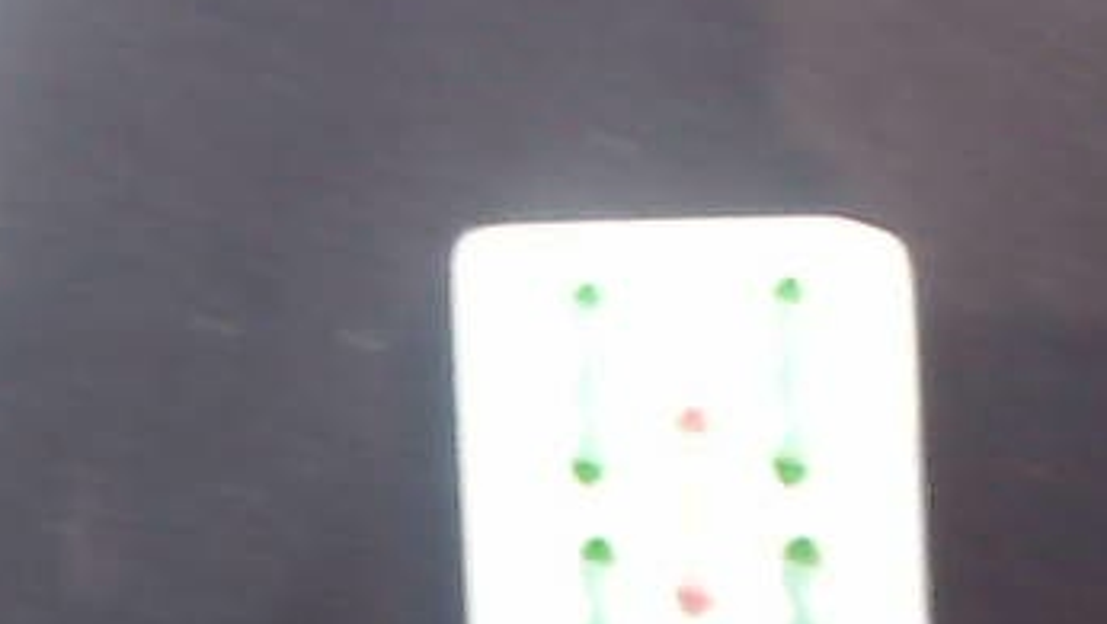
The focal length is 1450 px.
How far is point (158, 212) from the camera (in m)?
0.145
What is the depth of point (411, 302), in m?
0.141
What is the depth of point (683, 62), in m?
0.139
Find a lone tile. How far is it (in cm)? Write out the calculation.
Pixel: (695, 504)
Edge pixels: (461, 519), (925, 500)
Span in the image = √((925 - 461)² + (519 - 500)²) = 464 px
True span ≈ 3.7 cm
Depth = focal length · true span / span in the image = 1450 · 3.7 / 464 = 11.6 cm
